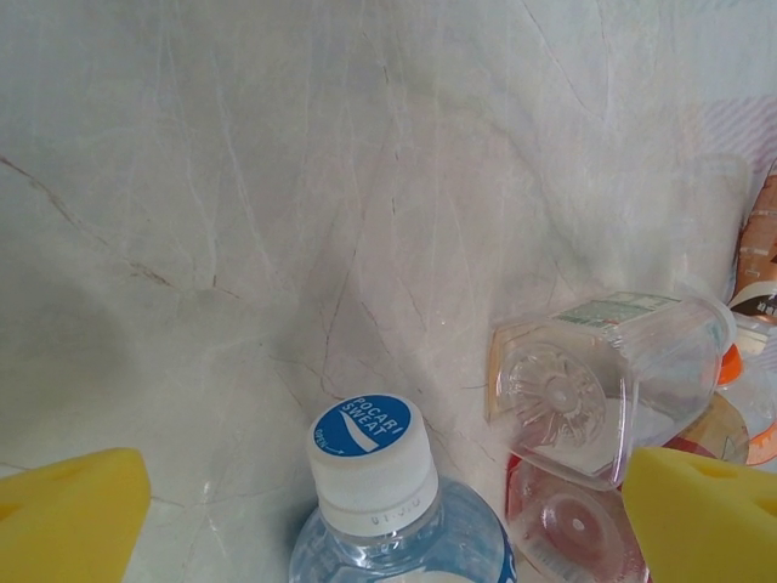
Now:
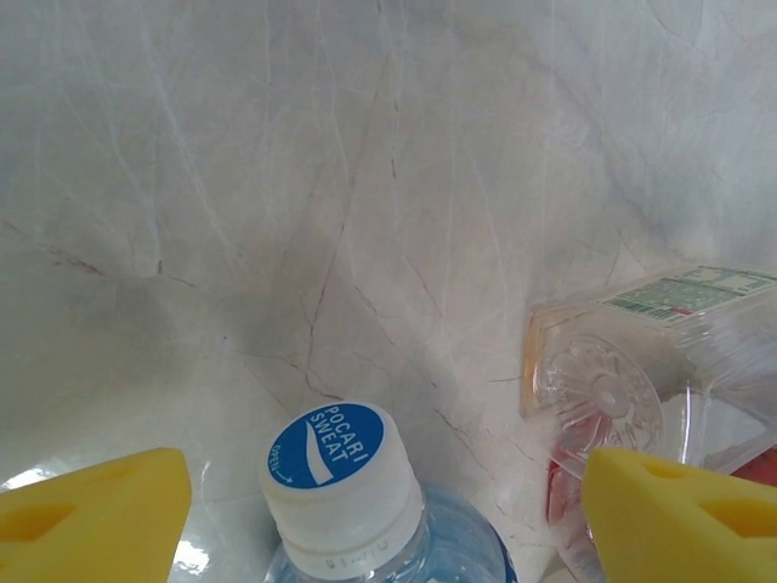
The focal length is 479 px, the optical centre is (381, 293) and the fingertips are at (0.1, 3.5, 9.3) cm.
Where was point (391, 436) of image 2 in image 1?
[416, 415]
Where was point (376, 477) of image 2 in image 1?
[409, 447]
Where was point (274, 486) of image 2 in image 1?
[328, 457]
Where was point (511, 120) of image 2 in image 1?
[478, 171]
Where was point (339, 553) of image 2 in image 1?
[382, 510]
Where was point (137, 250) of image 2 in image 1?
[198, 266]
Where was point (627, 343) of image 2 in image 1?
[574, 347]
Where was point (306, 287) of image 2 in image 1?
[325, 301]
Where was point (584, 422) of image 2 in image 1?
[540, 419]
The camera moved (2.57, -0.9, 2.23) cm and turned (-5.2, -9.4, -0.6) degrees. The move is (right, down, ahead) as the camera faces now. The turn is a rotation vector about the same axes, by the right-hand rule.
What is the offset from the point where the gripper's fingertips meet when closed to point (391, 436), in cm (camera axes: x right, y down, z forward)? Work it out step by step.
Match in image 1: (416, 415)
Lens distortion: small
With the camera's turn undone = (416, 415) rotated by (5.2, 9.4, 0.6) degrees = (494, 373)
Disparity in x = 494 - 391 = 103 px
Pixels from centre = 494 - 381 = 113 px
Depth = (focal length * move right - pixels from centre * move ahead) / disparity = (479 * 2.57 - 113 * 2.23) / 103 = (1231.03 - 251.99) / 103 = 979.04 / 103 = 9.5 cm
Right of the camera = (x - centre x) * depth / focal length = (391 - 381) * 9.5 / 479 = 0.2 cm
Down from the camera = (y - centre y) * depth / focal length = (436 - 293) * 9.5 / 479 = 2.8 cm
Offset = (right, down, depth) - fingertips = (0.2, 2.8, 9.5) - (0.1, 3.5, 9.3) = (0.1, -0.7, 0.2) cm
Would closing now pinch that exact spot? yes
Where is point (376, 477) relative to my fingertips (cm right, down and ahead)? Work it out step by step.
Match in image 1: (409, 447)
Lens distortion: small
With the camera's turn undone = (409, 447) rotated by (5.2, 9.4, 0.6) degrees = (486, 404)
Disparity in x = 486 - 376 = 110 px
Pixels from centre = 486 - 381 = 105 px
Depth = (focal length * move right - pixels from centre * move ahead) / disparity = (479 * 2.57 - 105 * 2.23) / 110 = (1231.03 - 234.15) / 110 = 996.88 / 110 = 9.1 cm
Right of the camera = (x - centre x) * depth / focal length = (376 - 381) * 9.1 / 479 = -0.1 cm
Down from the camera = (y - centre y) * depth / focal length = (477 - 293) * 9.1 / 479 = 3.5 cm
Offset = (right, down, depth) - fingertips = (-0.1, 3.5, 9.1) - (0.1, 3.5, 9.3) = (-0.2, 0.0, -0.2) cm
Would closing now pinch that exact spot? yes
